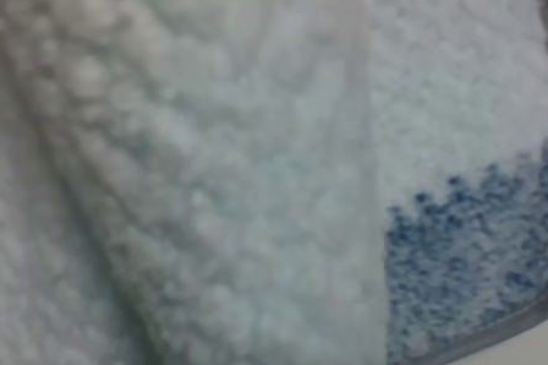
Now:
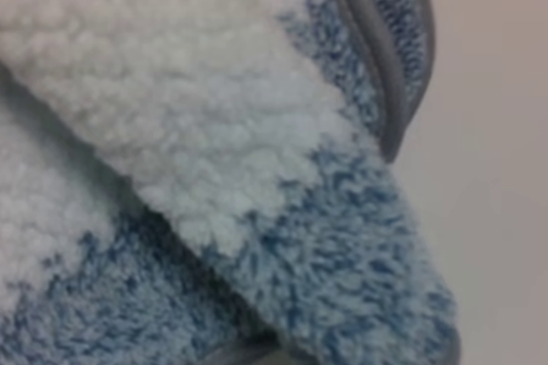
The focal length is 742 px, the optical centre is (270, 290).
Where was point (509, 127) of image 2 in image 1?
out of view
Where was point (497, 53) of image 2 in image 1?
out of view
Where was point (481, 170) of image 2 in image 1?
out of view
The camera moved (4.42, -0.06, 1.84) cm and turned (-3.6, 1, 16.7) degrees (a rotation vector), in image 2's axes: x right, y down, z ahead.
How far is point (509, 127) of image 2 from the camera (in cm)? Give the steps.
Same point in image 1: out of view, so can't triangulate
Estimated depth ≈ 21.7 cm
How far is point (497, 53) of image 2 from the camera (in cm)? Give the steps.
Same point in image 1: out of view, so can't triangulate
Estimated depth ≈ 20.9 cm
